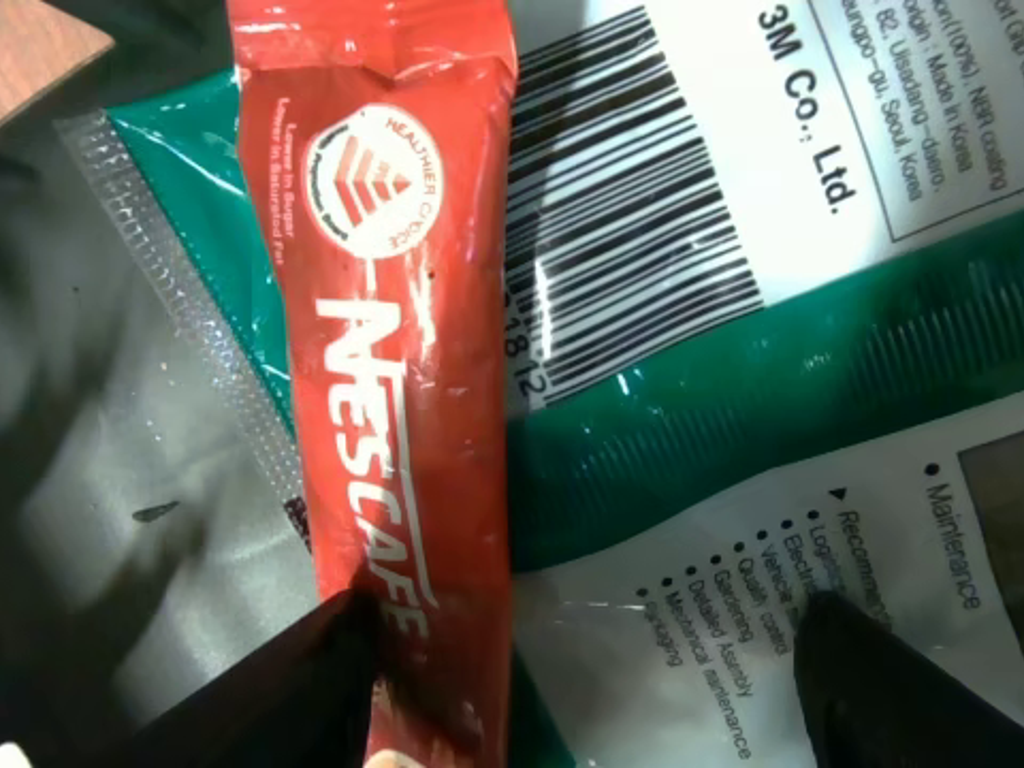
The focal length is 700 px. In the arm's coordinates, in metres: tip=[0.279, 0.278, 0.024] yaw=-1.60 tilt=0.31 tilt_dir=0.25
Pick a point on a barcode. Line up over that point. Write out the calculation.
Barcode: at (626, 263)
Where the gripper would land: (574, 629)
Offset right in the picture ≈ 0.007 m
Offset up in the picture ≈ 0.049 m
Picture right, in the arm's axes = (cos(yaw), sin(yaw)) = (cos(-1.60), sin(-1.60)) = (-0.029, -1.000)
Picture up, in the arm's axes = (-sin(yaw), cos(yaw)) = (1.000, -0.029)
Move = offset right × picture right + offset up × picture up = 0.007 × (-0.029, -1.000) + 0.049 × (1.000, -0.029) = (0.049, -0.008) m
Target = tip + move = (0.279, 0.278) + (0.049, -0.008) = (0.328, 0.270) m
Length of the move = √(0.049² + (-0.008)²) = 0.050 m
Lined up already (within 0.02 m)? 0.050 ≥ 0.02, so no
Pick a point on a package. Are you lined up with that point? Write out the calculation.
Package: at (374, 77)
Where the gripper would land: (574, 629)
Offset right in the picture ≈ -0.021 m
Offset up in the picture ≈ 0.068 m
Picture right, in the arm's axes = (cos(yaw), sin(yaw)) = (cos(-1.60), sin(-1.60)) = (-0.029, -1.000)
Picture up, in the arm's axes = (-sin(yaw), cos(yaw)) = (1.000, -0.029)
Move = offset right × picture right + offset up × picture up = -0.021 × (-0.029, -1.000) + 0.068 × (1.000, -0.029) = (0.069, 0.019) m
Target = tip + move = (0.279, 0.278) + (0.069, 0.019) = (0.348, 0.297) m
Length of the move = √(0.069² + 0.019²) = 0.072 m
Lined up (within 0.02 m)? 0.072 ≥ 0.02, so no
